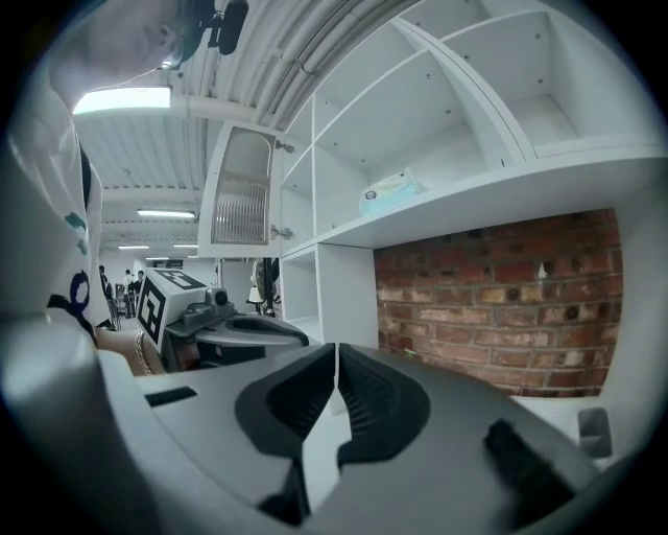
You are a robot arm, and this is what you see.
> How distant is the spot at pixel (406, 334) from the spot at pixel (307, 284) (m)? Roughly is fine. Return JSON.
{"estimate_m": 0.44}
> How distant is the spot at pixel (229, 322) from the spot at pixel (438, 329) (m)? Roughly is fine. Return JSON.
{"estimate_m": 0.54}
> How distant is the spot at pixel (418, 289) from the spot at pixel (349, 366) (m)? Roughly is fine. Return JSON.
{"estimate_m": 0.47}
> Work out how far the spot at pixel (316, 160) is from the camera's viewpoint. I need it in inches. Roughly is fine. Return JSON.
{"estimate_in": 16}
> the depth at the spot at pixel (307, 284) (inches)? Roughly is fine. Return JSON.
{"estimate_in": 26}
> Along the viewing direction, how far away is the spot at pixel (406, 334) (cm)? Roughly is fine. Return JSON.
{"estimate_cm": 52}
